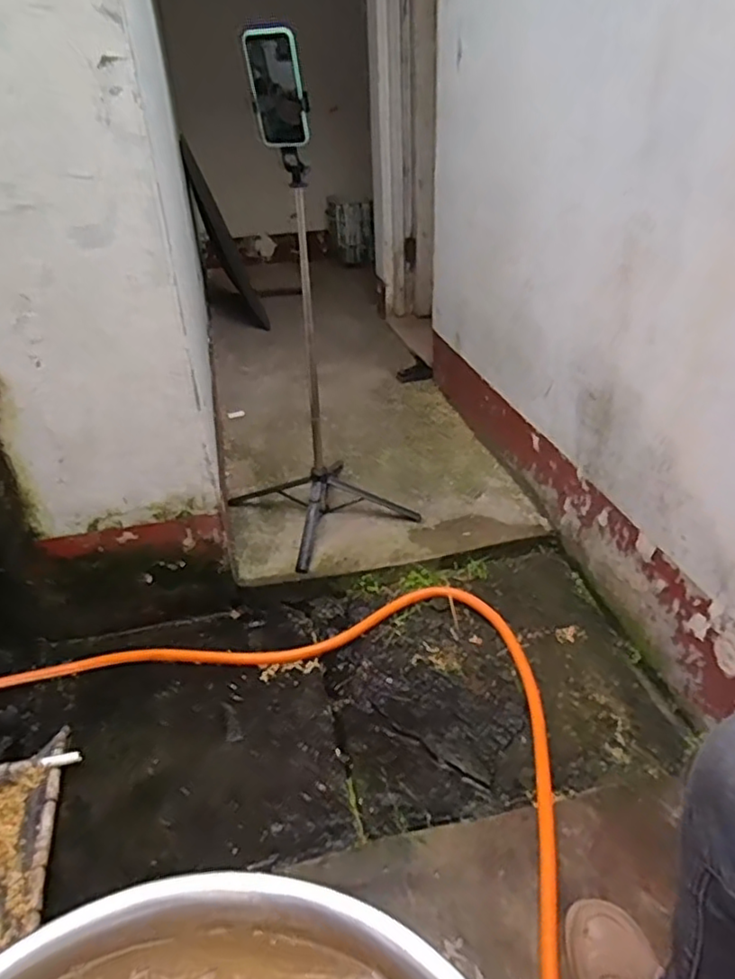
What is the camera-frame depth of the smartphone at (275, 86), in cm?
101.0
